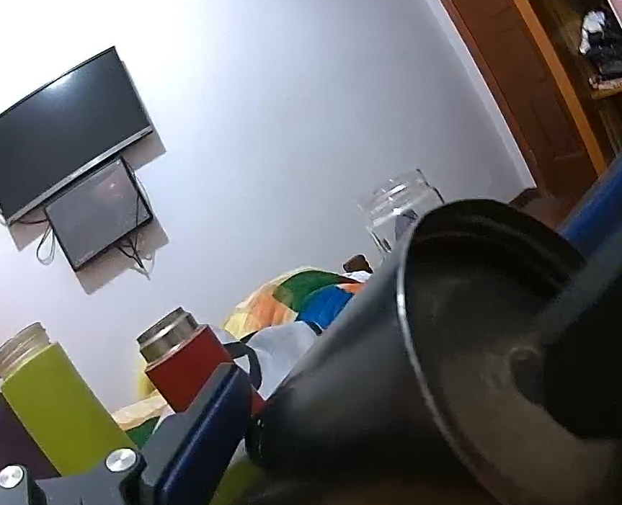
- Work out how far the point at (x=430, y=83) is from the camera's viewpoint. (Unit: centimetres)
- The estimated depth of the point at (x=430, y=83) from the camera is 225.8 centimetres.
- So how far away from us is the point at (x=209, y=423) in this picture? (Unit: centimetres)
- In this image, the depth of the point at (x=209, y=423) is roughly 9.7 centimetres.
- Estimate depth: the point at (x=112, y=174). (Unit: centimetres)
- The point at (x=112, y=174) appears at a camera distance of 165.5 centimetres.
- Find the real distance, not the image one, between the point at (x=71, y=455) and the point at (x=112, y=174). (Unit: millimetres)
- From the point at (x=71, y=455) to the point at (x=112, y=174) it is 1606 millimetres.
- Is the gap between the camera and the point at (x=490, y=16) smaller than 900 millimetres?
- No.
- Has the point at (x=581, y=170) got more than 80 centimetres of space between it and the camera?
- Yes.
